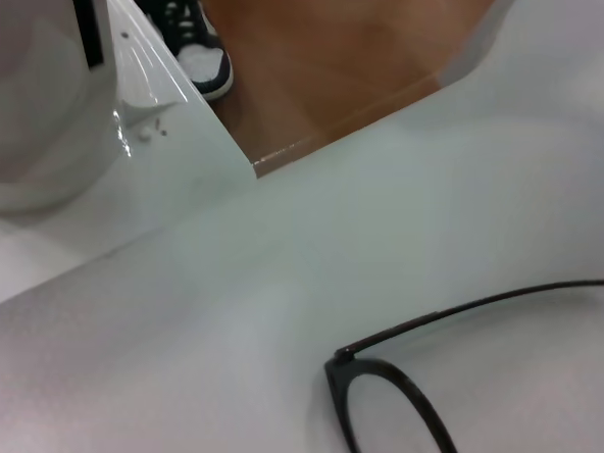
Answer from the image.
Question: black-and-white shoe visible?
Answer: Yes.

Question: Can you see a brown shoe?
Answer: No.

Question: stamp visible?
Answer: No.

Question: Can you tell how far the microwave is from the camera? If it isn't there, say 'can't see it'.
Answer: can't see it

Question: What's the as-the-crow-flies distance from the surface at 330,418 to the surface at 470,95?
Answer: Around 14.9 centimetres, point to point.

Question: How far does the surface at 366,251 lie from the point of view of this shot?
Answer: Roughly 24.2 centimetres.

